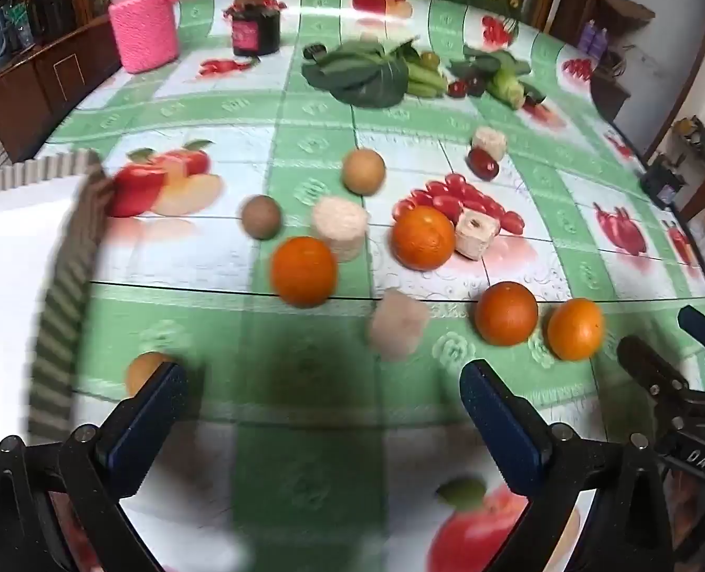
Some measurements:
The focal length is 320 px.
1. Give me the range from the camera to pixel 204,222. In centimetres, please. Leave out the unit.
16.2
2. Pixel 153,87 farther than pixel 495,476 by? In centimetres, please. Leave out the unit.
12.3
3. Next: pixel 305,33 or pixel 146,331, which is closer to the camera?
pixel 146,331
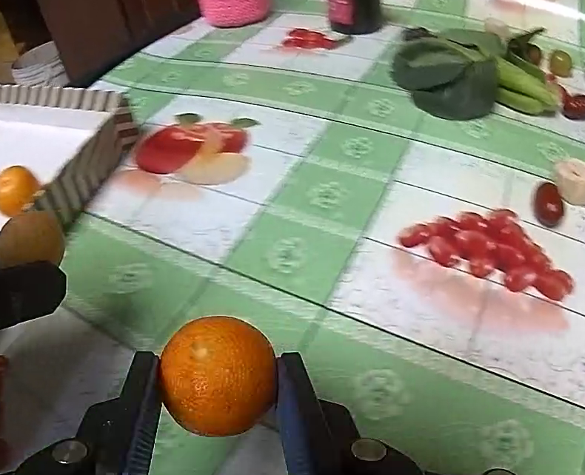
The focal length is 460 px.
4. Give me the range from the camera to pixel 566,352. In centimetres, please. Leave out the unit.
17.4
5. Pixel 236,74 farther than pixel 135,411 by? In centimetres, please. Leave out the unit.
28.8
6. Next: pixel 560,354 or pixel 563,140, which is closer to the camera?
pixel 560,354
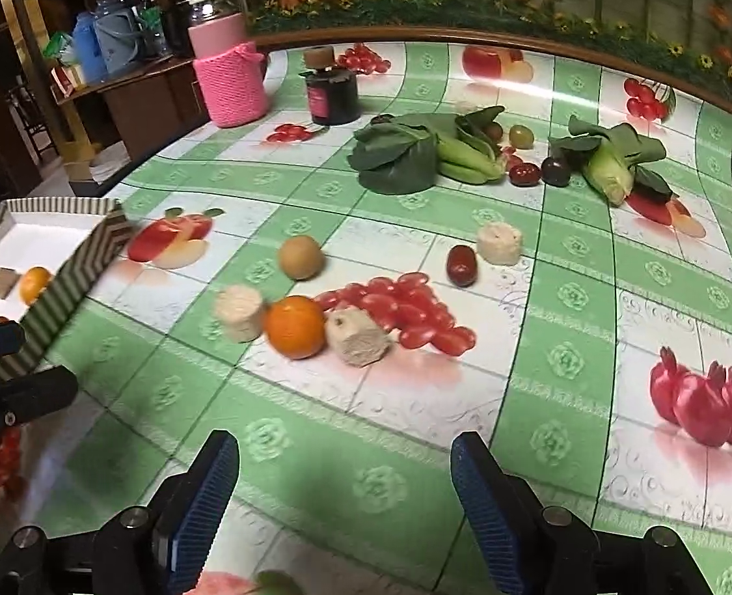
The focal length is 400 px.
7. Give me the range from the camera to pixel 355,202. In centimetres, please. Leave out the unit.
30.0
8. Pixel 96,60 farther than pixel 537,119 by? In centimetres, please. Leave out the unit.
76.0
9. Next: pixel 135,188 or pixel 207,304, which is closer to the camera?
pixel 207,304
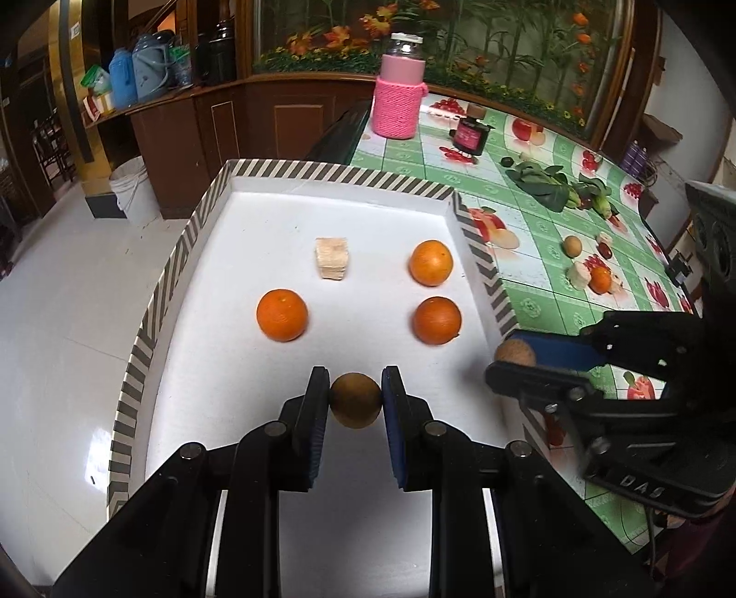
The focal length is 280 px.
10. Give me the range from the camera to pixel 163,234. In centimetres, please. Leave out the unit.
128.6
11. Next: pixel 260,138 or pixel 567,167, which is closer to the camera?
pixel 567,167
